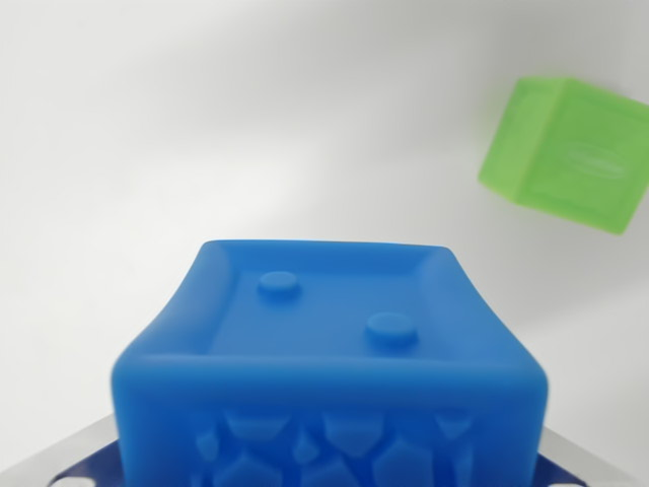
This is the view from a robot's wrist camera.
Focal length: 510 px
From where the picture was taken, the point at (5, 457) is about 0.326 m away.
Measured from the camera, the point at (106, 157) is 0.271 m away.
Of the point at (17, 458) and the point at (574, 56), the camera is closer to the point at (574, 56).
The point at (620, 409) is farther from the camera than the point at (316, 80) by 0.054 m.
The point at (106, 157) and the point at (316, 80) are 0.117 m apart.
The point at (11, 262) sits 0.288 m from the camera.
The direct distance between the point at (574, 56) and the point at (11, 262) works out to 0.316 m.
